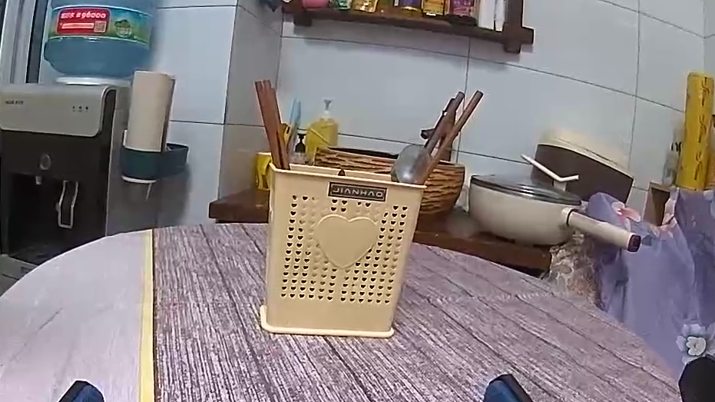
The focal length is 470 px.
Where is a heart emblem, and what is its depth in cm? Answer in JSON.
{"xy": [345, 240], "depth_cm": 42.7}
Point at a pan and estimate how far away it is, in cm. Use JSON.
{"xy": [521, 212], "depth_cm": 92.9}
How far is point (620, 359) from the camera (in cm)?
43.5
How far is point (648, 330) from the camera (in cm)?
79.4
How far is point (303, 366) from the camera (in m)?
0.39
